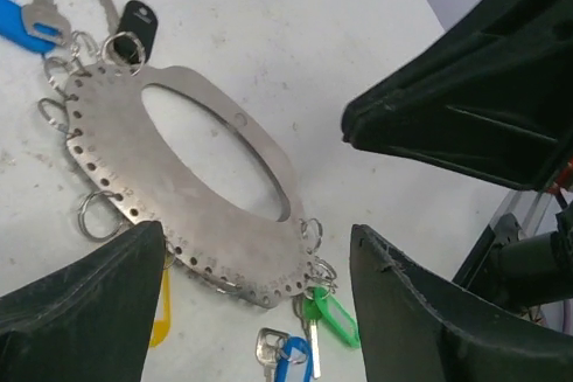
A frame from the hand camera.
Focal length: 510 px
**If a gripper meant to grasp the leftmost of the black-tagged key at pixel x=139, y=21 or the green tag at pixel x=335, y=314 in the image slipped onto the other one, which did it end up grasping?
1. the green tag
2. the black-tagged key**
1

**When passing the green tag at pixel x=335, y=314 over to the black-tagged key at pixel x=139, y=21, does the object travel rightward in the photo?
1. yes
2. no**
2

